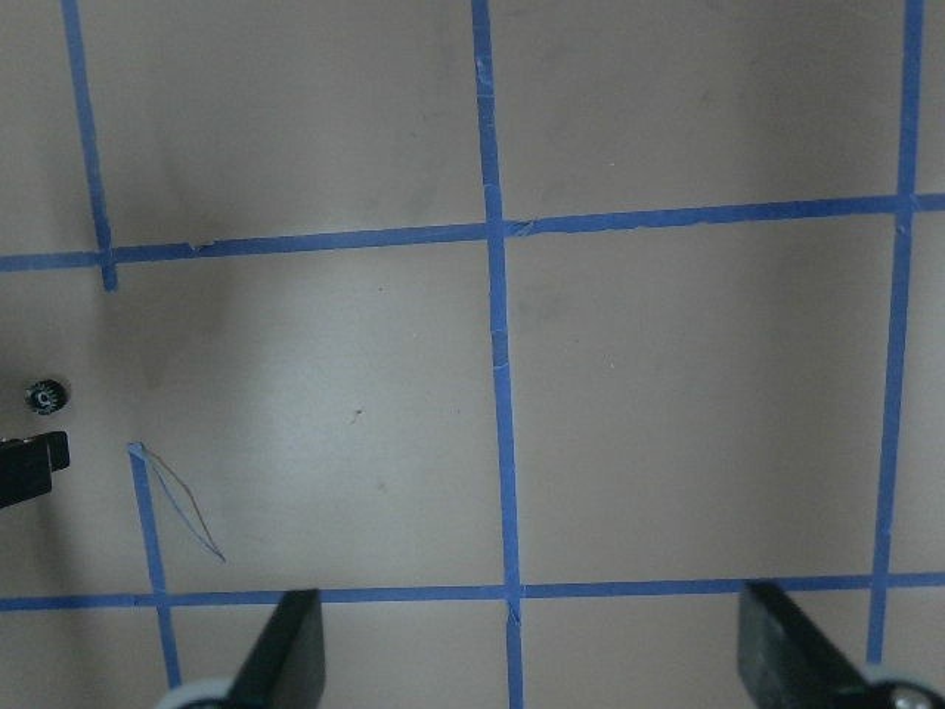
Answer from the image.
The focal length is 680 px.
With the gripper opened to 0.4 inches, will the small black bearing gear fit between the fingers? Yes or no?
=> No
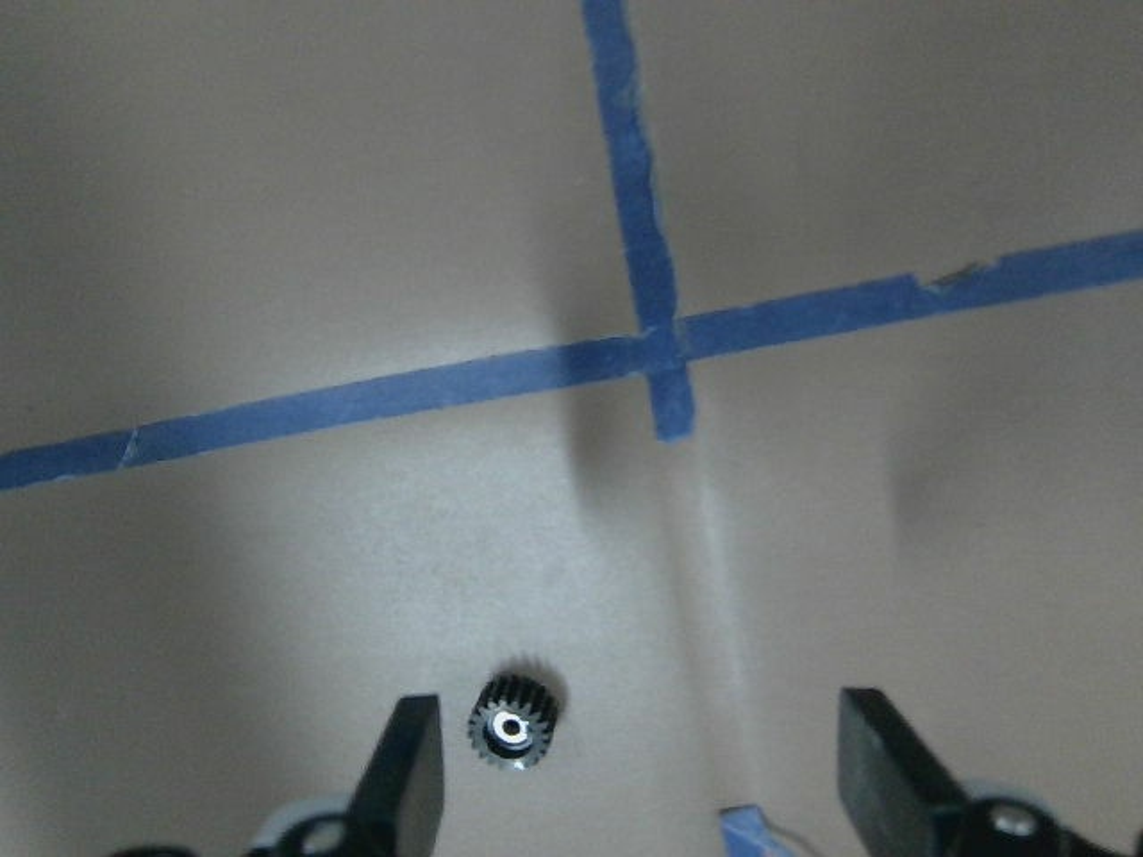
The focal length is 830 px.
With the gripper opened to 1.6 inches, will the gear fit between the fingers? Yes or no?
=> Yes
